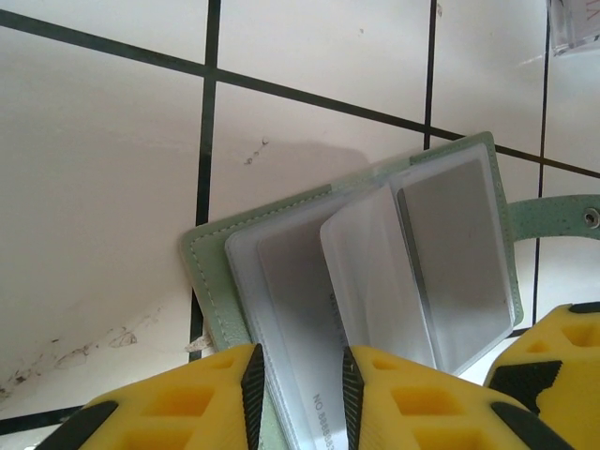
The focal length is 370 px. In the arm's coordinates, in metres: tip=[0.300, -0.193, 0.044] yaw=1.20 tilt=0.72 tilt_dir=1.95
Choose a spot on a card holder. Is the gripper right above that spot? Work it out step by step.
Card holder: pixel (208, 281)
Spot straight below the gripper: (250, 332)
Gap right in the image ≈ -0.013 m
Gap up in the image ≈ 0.017 m
Image right, in the arm's axes = (cos(yaw), sin(yaw)) = (cos(1.20), sin(1.20)) = (0.362, 0.932)
Image up, in the arm's axes = (-sin(yaw), cos(yaw)) = (-0.932, 0.362)
Move = gap right × image right + gap up × image up = -0.013 × (0.362, 0.932) + 0.017 × (-0.932, 0.362) = (-0.021, -0.006) m
Target = tip + move = (0.300, -0.193) + (-0.021, -0.006) = (0.279, -0.199) m
Distance to move = √((-0.021)² + (-0.006)²) = 0.022 m
Lined up (within 0.02 m)? 0.022 ≥ 0.02, so no
